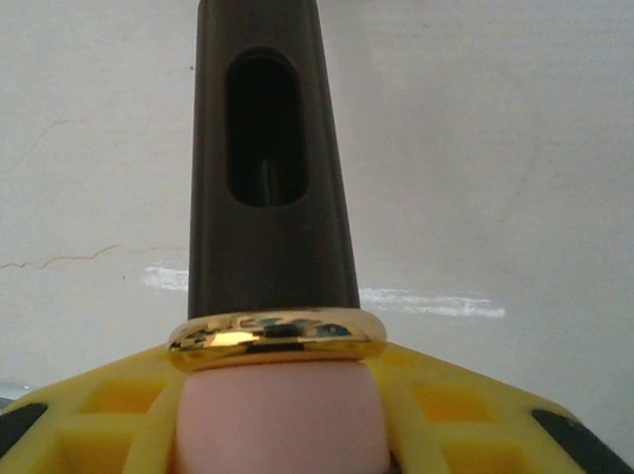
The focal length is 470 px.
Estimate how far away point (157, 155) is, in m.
0.209
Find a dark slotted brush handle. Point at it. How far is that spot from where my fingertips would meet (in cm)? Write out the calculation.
Where the fingertips would meet: at (287, 356), depth ≈ 9.4 cm
Dark slotted brush handle: at (266, 120), depth ≈ 8.0 cm
Ahead = object depth − fingertip depth = 8.0 − 9.4 = -1.4 cm
Right of the fingertips ≈ -0.4 cm
Down from the fingertips ≈ -4.6 cm
Distance = √(ahead² + right² + down²) = √((-1.4)² + (-0.4)² + (-4.6)²) = 4.8 cm
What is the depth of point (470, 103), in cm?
17.1
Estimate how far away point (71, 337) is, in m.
0.239
